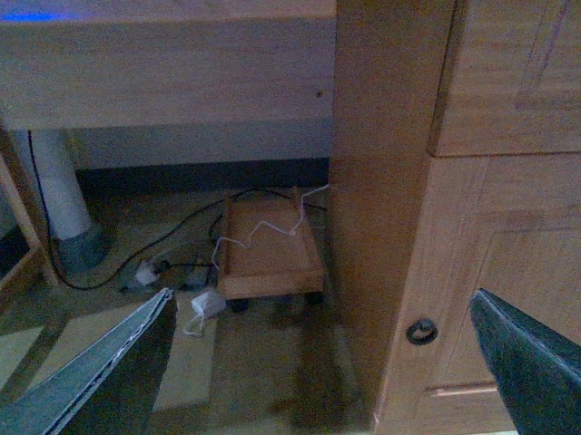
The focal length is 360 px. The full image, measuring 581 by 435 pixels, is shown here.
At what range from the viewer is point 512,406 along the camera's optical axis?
86mm

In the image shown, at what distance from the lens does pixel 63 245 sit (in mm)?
1057

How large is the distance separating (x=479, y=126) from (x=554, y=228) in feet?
0.553

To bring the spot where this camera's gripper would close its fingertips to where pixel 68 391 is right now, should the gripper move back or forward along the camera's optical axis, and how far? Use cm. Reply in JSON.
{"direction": "back", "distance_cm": 3.7}

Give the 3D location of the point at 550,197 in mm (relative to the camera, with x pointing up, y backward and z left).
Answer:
(26, -370, -268)

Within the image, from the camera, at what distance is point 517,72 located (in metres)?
0.299

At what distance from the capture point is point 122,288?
103.8 cm

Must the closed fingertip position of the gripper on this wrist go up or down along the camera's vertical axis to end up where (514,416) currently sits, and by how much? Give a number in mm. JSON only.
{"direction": "down", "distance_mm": 24}

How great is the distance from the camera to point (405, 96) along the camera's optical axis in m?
0.376

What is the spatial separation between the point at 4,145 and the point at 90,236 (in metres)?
0.380

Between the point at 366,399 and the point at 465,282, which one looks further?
the point at 366,399

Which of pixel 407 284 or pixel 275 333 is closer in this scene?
pixel 407 284

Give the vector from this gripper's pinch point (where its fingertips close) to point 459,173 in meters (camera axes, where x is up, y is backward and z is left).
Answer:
(0.069, -0.246, -0.155)

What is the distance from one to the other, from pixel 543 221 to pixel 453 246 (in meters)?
0.098

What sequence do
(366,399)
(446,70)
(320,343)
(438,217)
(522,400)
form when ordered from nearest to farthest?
(522,400) < (446,70) < (438,217) < (366,399) < (320,343)

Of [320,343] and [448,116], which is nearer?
[448,116]

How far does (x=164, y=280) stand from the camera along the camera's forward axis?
1088mm

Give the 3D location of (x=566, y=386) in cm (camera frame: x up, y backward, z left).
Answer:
(-3.2, -7.0, -5.4)

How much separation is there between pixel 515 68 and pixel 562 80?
47 millimetres

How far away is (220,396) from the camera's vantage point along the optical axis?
682mm

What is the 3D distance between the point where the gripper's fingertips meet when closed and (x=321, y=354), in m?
0.735

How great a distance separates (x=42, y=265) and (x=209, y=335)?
0.514 metres

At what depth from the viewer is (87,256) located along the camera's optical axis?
110.2 cm

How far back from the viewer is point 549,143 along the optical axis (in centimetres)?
33.5

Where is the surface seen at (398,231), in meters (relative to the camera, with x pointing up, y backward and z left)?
(-0.012, -0.431, -0.128)

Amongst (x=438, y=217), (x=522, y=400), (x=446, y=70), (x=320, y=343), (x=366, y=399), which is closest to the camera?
(x=522, y=400)

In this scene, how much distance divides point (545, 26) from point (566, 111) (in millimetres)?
80
